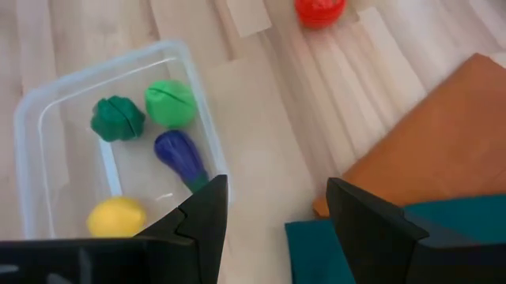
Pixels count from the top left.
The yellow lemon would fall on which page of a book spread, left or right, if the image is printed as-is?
left
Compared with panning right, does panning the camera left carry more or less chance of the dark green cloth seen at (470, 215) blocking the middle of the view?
less
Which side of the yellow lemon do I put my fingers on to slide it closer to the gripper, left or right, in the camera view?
left
